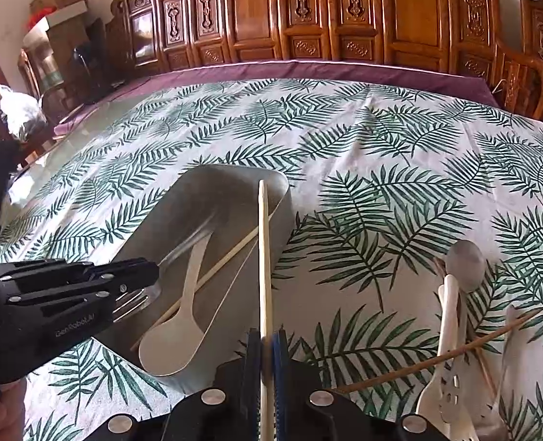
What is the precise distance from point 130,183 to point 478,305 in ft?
1.56

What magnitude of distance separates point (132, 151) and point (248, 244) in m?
0.36

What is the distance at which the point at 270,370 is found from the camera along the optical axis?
10.0 centimetres

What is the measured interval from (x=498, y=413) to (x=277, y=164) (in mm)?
366

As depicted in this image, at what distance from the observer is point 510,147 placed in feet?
1.21

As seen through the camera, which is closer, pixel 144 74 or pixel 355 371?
pixel 355 371

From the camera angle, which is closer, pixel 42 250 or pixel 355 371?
pixel 355 371

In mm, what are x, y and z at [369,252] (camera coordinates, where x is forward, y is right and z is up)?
(267, 92, -28)

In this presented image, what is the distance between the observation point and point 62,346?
0.10 metres

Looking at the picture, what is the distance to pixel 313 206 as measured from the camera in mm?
321

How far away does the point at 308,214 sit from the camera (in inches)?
12.35

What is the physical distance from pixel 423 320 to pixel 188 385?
0.19 metres

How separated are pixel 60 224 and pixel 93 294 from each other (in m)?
0.36

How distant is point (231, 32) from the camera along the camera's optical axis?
122.9 cm

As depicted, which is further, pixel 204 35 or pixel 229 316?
pixel 204 35

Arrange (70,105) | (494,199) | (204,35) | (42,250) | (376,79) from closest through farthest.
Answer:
(494,199) → (42,250) → (376,79) → (204,35) → (70,105)

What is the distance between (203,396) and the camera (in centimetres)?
7.3

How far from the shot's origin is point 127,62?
1545 millimetres

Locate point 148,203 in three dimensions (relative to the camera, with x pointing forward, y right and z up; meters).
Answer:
(0.380, -0.165, 0.027)

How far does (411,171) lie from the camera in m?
0.34

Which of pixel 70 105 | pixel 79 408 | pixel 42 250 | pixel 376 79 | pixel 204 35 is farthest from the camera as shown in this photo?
pixel 70 105

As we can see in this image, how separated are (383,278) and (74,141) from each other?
82.1 cm

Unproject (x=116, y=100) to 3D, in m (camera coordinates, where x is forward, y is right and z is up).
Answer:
(0.868, -0.521, 0.432)
